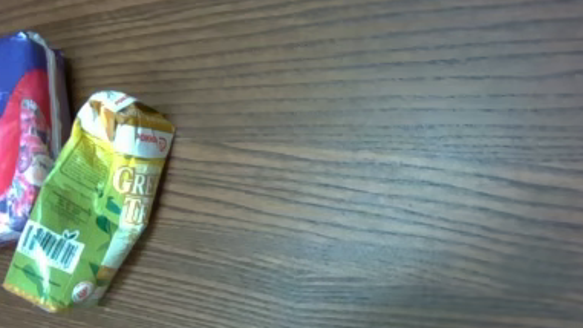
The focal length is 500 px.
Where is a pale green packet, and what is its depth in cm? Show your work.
Location: (89, 215)
Opposite edges: (44, 307), (143, 104)
Size in pixels = √((143 − 44)² + (307 − 104)²) = 226 px
Actual size ≈ 13.1 cm
Distance = focal length × actual size ÷ size in pixels = 500 × 13.1 ÷ 226 = 29.0 cm
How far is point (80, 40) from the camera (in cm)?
35.6
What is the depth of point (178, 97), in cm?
32.8
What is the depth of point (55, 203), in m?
0.29
